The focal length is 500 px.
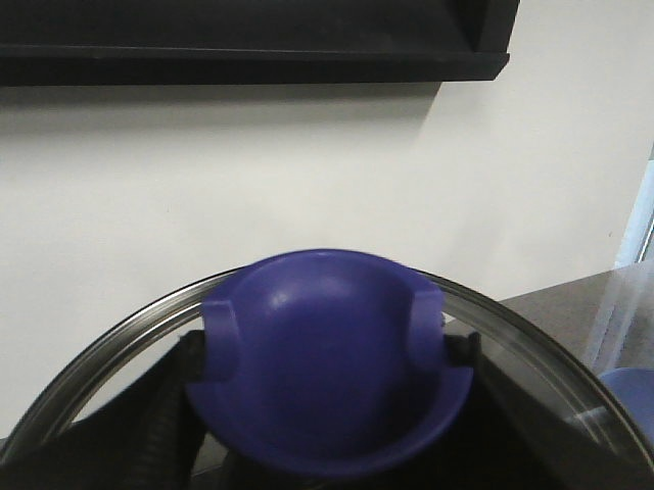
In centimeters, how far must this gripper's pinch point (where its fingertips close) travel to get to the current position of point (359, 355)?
0.8

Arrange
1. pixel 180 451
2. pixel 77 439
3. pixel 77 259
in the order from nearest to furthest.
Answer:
pixel 77 439 < pixel 180 451 < pixel 77 259

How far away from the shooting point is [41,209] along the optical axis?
0.37m

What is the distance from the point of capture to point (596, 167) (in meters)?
0.66

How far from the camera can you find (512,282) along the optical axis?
674 millimetres

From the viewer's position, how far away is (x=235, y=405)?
103 mm

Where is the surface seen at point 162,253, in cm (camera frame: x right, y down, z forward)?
(-14.0, 2.5, 42.9)

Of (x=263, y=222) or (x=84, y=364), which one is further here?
(x=263, y=222)

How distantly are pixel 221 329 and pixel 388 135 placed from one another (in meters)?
0.41

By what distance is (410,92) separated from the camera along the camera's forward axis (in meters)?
0.49

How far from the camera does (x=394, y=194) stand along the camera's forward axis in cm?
52.4

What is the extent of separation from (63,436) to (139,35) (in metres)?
0.28

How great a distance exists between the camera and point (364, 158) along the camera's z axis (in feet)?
1.61

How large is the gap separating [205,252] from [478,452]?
1.234 ft

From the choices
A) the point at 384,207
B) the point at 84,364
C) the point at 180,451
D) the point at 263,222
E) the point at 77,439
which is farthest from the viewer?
the point at 384,207

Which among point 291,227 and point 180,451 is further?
point 291,227

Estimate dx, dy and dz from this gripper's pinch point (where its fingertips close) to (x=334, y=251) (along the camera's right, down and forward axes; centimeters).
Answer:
(0.2, -2.6, 1.3)

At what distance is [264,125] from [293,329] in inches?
13.03

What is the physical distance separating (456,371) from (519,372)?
0.01 metres

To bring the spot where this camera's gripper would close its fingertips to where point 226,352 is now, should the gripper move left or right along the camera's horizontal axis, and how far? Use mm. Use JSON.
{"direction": "left", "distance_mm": 22}

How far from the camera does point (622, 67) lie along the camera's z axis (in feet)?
2.00

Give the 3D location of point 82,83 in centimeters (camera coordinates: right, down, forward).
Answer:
(-14.3, -8.3, 29.7)

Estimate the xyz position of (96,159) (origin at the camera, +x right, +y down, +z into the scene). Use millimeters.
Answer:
(-171, -48, 376)

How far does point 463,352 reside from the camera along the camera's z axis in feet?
0.36

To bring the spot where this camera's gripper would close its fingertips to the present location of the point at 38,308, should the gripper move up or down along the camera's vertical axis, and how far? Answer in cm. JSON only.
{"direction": "down", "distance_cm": 3.3}

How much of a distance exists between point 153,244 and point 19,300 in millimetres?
105

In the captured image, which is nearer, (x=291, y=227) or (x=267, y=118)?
(x=267, y=118)
